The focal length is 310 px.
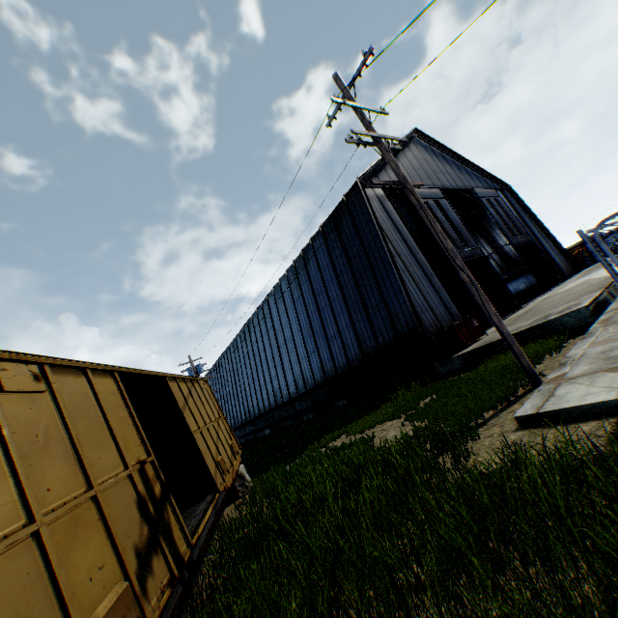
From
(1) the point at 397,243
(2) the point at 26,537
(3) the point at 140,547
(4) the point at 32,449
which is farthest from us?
(1) the point at 397,243

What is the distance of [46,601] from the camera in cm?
236

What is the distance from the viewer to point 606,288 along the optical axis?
11.2m

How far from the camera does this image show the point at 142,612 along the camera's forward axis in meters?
3.17

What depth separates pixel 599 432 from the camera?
155 inches

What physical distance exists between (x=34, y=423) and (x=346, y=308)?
54.8 ft

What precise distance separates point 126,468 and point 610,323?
11.2 metres

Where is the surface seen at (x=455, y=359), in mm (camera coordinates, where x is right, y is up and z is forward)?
(6169, -2138, 13031)

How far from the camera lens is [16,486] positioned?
2.60m

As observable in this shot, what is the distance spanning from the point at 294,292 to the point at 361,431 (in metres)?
15.4

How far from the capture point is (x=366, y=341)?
57.9 ft

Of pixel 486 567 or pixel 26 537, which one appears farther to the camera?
pixel 26 537

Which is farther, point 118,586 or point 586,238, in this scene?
point 586,238

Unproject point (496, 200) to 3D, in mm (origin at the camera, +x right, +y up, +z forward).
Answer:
(17304, 10009, 28469)

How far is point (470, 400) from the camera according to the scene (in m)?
7.64

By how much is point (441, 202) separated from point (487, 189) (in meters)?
9.53

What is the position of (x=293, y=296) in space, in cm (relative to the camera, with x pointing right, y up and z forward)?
(-128, 97, 2481)

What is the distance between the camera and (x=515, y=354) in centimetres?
686

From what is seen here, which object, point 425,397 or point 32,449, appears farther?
point 425,397

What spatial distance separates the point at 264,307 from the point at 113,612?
1069 inches

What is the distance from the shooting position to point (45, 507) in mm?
2758

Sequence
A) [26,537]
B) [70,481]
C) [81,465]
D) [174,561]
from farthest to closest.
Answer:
[174,561] → [81,465] → [70,481] → [26,537]

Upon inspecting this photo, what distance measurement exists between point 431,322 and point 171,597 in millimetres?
14772
